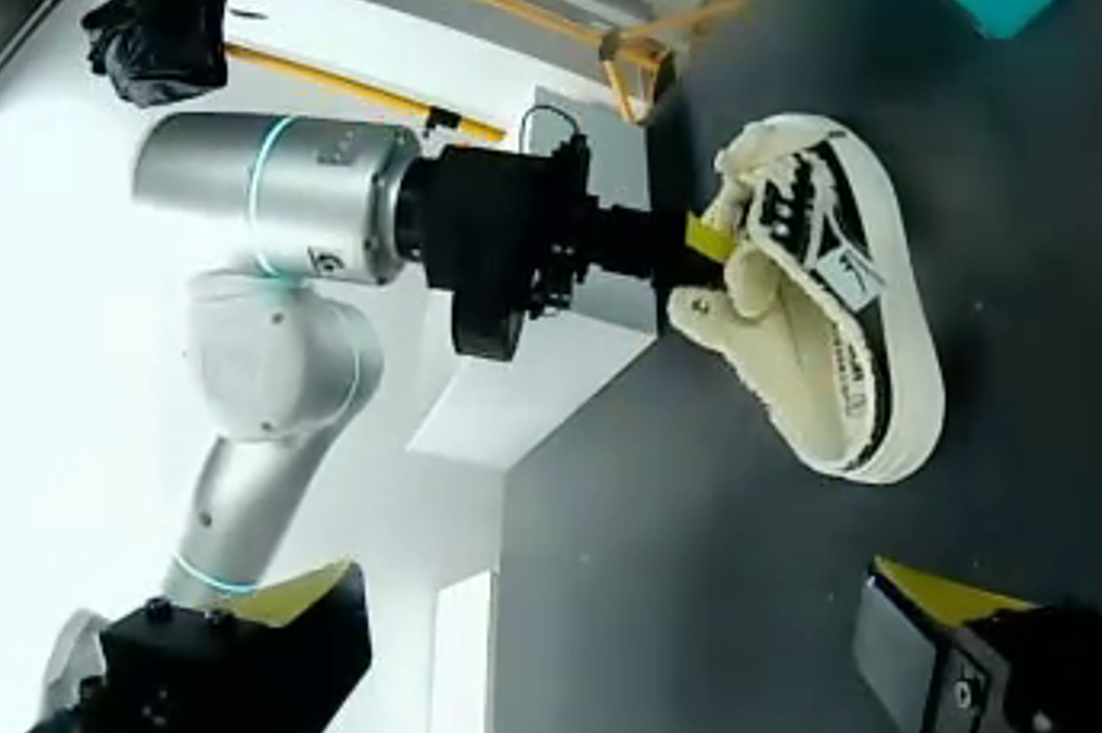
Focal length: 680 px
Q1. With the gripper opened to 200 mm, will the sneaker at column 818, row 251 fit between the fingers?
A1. yes

